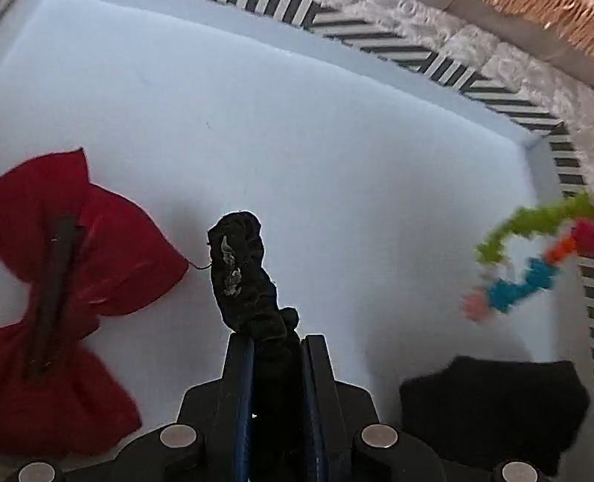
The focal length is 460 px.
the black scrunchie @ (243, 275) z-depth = 12.5 cm
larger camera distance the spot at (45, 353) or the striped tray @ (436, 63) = the striped tray @ (436, 63)
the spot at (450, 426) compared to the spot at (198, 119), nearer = the spot at (450, 426)
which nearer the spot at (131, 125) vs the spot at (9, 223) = the spot at (9, 223)
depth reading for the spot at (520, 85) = 33.3 cm
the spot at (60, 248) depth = 13.1 cm
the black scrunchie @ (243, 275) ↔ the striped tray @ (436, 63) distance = 18.3 cm
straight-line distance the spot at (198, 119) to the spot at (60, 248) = 9.2 cm
